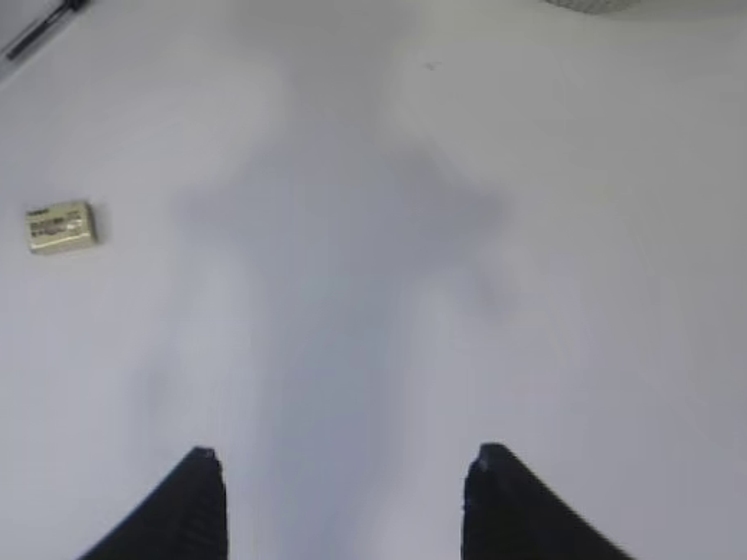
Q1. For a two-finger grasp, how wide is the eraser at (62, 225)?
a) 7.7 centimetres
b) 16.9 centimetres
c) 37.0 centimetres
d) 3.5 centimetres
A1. d)

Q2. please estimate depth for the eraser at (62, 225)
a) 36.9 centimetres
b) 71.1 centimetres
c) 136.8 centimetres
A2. a)

